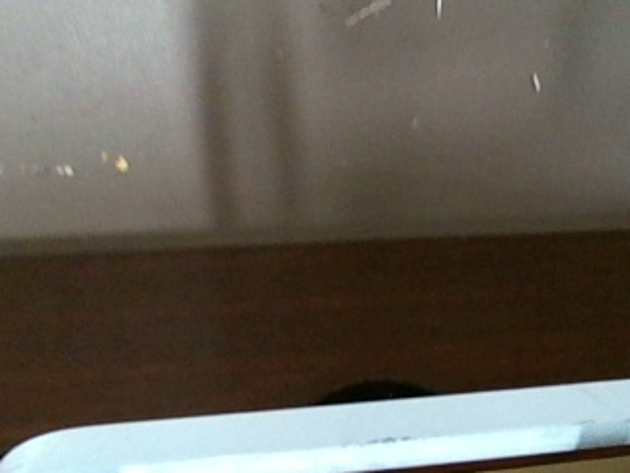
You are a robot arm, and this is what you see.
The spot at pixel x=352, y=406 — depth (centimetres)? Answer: 15.5 centimetres or so.
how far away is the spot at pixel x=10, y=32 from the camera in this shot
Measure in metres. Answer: 0.256 metres from the camera.
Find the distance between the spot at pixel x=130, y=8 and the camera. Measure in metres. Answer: The spot at pixel x=130, y=8 sits about 0.255 metres away.
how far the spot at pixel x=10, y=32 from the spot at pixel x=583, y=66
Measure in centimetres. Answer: Looks like 19.2 centimetres.
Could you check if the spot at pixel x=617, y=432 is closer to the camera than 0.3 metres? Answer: yes
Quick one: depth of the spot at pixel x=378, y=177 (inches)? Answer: Looks like 11.3 inches.
